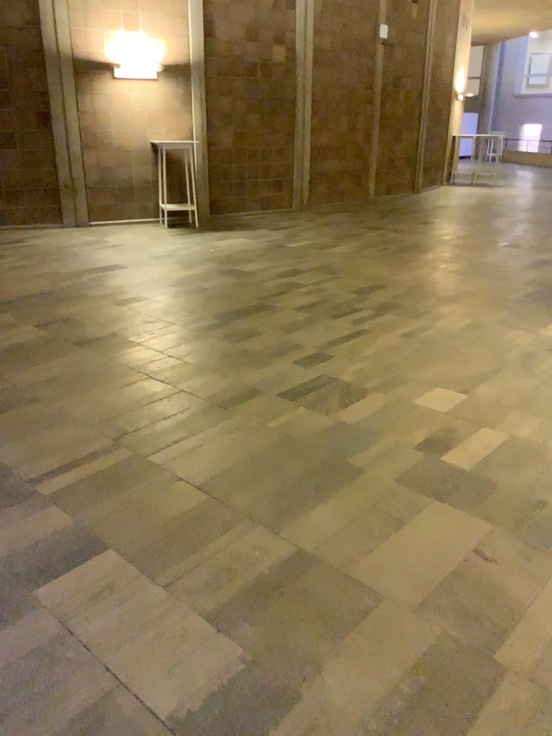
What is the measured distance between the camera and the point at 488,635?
1.81 meters

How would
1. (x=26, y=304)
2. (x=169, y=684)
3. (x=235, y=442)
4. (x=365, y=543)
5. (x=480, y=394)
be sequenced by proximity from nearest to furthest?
(x=169, y=684), (x=365, y=543), (x=235, y=442), (x=480, y=394), (x=26, y=304)

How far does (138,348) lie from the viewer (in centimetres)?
410

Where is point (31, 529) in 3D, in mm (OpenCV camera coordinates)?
(-910, 633, 2289)

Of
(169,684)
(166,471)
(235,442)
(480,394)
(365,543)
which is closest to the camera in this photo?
(169,684)

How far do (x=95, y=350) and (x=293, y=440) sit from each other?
1.74 metres

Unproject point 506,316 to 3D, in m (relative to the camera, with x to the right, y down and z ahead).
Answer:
(1.80, -0.34, 4.77)

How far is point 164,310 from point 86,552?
2.96m

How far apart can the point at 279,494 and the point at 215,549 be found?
42 cm

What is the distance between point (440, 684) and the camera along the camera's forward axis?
165 cm

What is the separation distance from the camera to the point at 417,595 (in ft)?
6.44

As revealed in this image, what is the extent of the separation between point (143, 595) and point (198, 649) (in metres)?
0.29

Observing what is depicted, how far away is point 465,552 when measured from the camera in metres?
2.16

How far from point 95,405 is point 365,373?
5.16ft

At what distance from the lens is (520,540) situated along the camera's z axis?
221 cm

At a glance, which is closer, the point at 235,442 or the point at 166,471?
the point at 166,471

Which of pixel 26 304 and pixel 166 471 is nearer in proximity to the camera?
pixel 166 471

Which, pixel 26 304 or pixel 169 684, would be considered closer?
pixel 169 684

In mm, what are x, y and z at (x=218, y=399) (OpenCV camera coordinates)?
(-309, 218, 3357)

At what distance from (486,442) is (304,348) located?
1.53 m

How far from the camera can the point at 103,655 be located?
1.73 meters

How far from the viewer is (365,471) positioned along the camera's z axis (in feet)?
8.76

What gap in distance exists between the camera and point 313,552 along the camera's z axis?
7.10 feet
